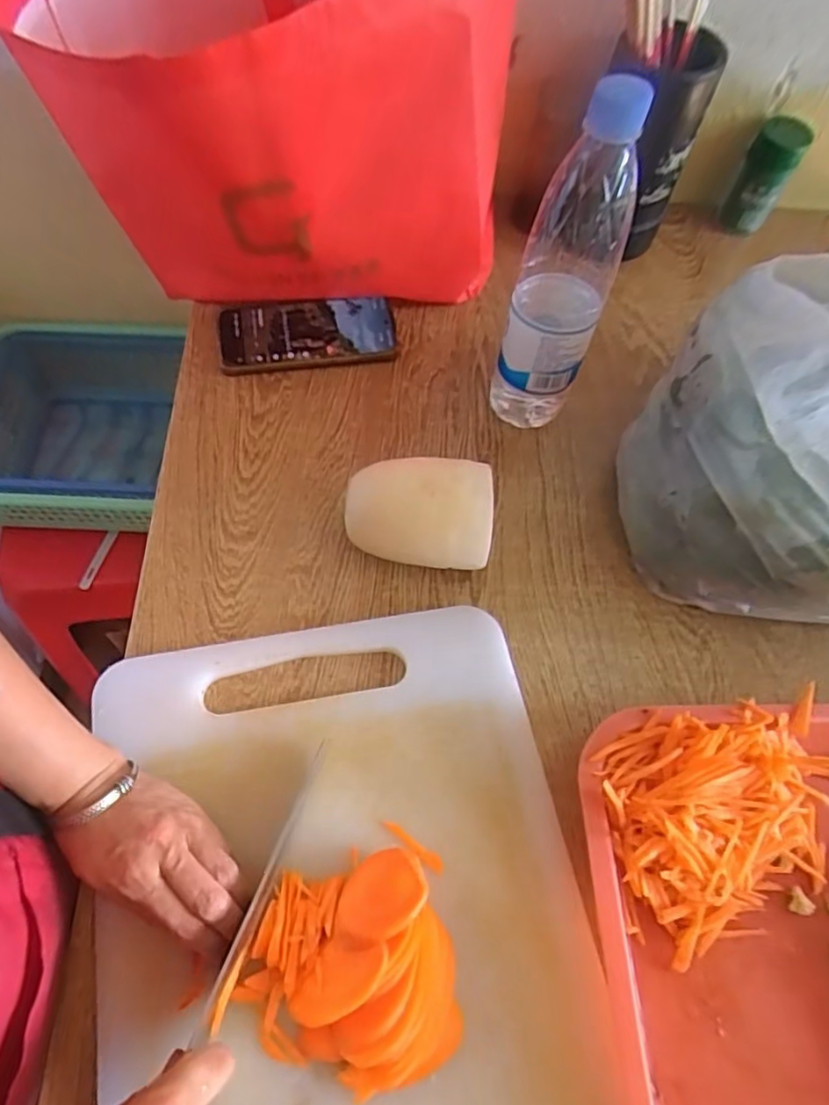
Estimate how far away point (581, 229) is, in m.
0.441
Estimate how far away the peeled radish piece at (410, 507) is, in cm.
47.2
